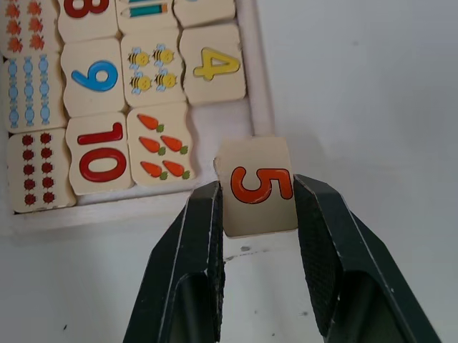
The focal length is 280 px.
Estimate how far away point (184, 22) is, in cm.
12.8
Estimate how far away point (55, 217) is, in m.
0.126
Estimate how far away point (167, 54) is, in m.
0.127
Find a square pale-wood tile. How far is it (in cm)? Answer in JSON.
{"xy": [257, 186], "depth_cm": 9.6}
